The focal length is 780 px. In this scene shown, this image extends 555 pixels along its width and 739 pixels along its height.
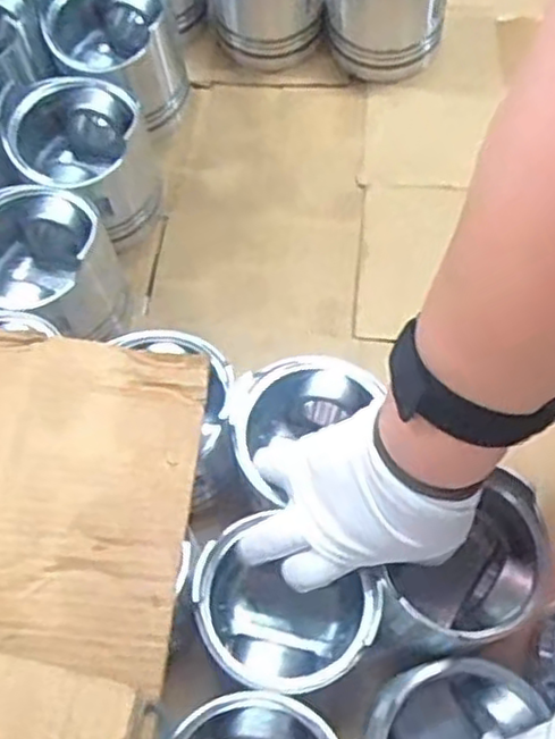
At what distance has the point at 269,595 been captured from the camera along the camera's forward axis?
0.51m

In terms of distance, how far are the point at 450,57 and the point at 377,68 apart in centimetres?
7.4

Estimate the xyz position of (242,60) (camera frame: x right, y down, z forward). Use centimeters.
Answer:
(-3.2, -28.8, 75.4)

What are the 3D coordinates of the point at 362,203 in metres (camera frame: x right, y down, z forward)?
(0.074, -0.141, 0.681)

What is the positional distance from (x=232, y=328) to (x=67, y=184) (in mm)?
164

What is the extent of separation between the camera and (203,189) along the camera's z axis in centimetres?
69.8

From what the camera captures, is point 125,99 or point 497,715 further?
point 125,99

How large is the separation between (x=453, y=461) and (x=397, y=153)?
40.7 cm

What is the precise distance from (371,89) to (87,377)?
1.365ft

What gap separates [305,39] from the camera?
0.73 m

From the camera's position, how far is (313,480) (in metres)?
0.43

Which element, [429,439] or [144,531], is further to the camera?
[144,531]

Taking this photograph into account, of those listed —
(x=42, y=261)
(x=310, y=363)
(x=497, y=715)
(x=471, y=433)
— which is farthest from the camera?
(x=42, y=261)

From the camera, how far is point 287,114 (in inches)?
29.12

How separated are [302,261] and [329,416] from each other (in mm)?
190

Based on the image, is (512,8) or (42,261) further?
(512,8)

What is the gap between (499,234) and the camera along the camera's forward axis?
26.7 cm

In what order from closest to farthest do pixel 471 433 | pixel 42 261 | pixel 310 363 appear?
pixel 471 433 < pixel 310 363 < pixel 42 261

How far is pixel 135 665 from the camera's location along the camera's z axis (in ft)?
1.34

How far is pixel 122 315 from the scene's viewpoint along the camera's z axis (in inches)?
25.02

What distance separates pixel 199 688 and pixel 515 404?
0.930 ft

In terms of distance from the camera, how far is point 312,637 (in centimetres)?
49.1

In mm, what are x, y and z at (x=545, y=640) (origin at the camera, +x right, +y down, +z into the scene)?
(165, 167, 467)
